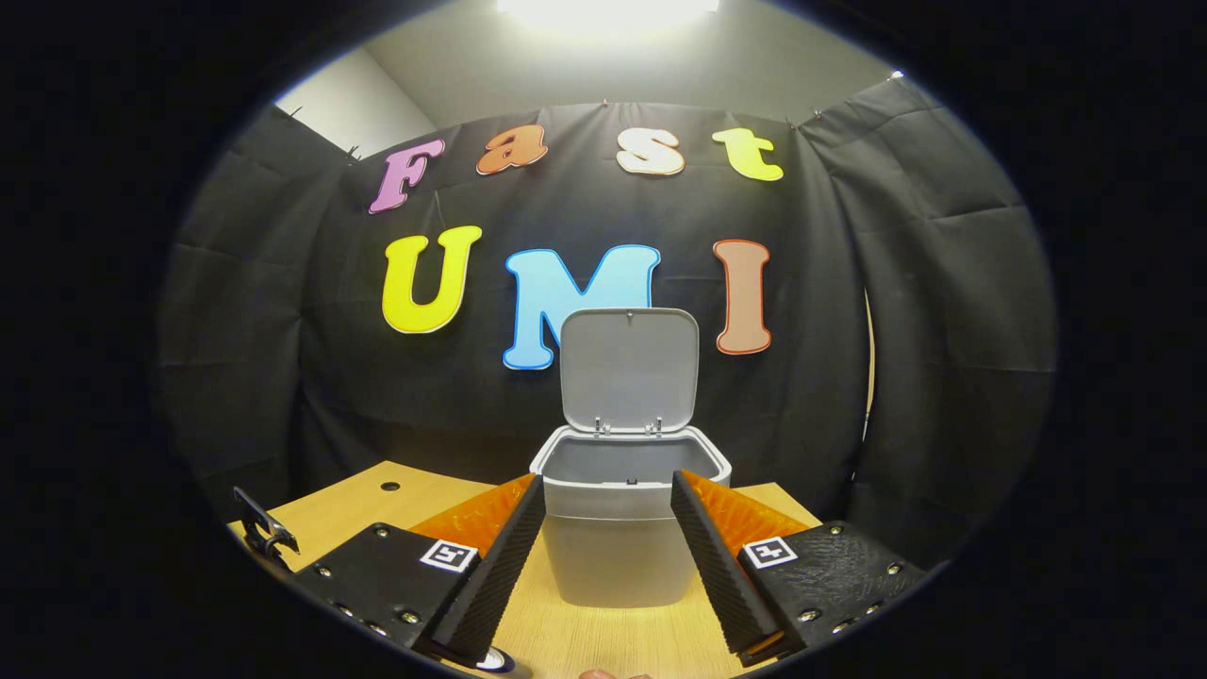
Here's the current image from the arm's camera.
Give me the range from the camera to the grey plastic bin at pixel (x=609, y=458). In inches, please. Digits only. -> 16.4
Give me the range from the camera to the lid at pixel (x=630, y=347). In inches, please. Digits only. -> 15.7
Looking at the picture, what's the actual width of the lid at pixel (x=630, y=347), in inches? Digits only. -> 7.5
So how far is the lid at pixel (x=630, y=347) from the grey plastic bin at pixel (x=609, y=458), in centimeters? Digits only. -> 18.9
